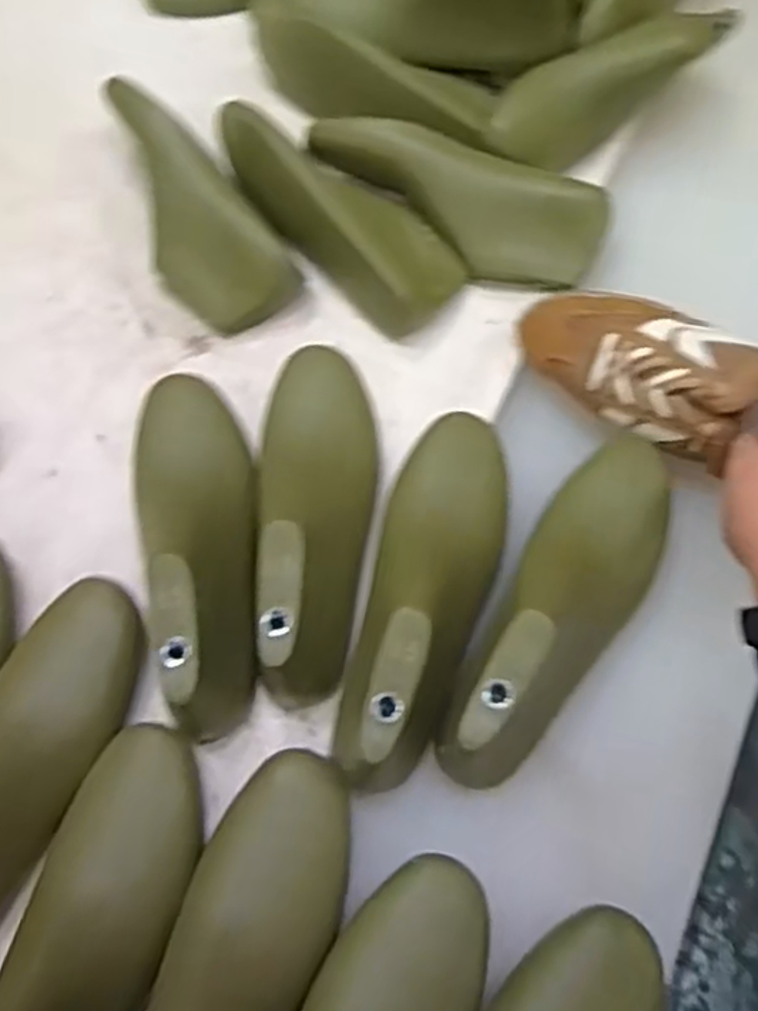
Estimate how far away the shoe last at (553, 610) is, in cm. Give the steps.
Endpoints: (646, 439), (470, 788)
Physical span ≈ 24.4 cm
Span in the image = √((646 - 470)² + (788 - 439)²) = 391 px
Focal length ≈ 890 px
Distance = focal length × physical span / span in the image = 890 × 24.4 / 391 = 55.5 cm
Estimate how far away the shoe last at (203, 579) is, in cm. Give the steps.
Endpoints: (196, 376), (194, 739)
Physical span ≈ 23.7 cm
Span in the image = √((196 - 194)² + (739 - 376)²) = 363 px
Distance = focal length × physical span / span in the image = 890 × 23.7 / 363 = 58.1 cm
